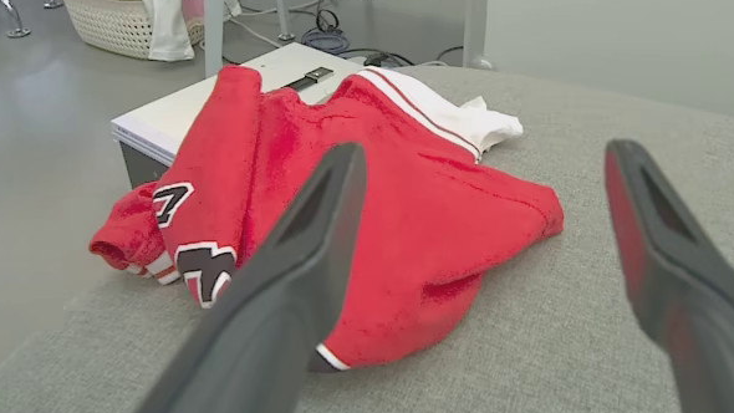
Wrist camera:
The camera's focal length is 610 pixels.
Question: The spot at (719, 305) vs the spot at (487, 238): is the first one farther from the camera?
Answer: No

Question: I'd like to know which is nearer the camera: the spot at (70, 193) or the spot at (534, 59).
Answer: spot at (534, 59)

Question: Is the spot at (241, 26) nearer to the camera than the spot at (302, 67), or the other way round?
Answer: spot at (302, 67)

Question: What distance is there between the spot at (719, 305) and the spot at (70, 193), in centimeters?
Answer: 111.6

